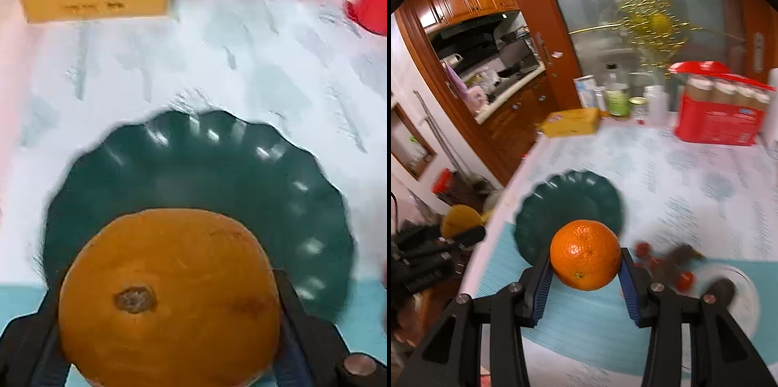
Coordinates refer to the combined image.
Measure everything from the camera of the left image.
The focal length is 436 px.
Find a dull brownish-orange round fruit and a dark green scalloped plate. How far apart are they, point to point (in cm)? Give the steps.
Dull brownish-orange round fruit: at (167, 306), depth ≈ 8.5 cm
Dark green scalloped plate: at (203, 165), depth ≈ 37.3 cm
Difference across the image ≈ 4.6 cm
Depth difference = 37.3 − 8.5 = 28.8 cm
Straight-line distance = √(difference across the image² + depth difference²) = √(4.6² + 28.8²) = 29.2 cm
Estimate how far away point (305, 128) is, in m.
0.41
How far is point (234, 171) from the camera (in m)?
0.37
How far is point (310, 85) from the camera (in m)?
0.44
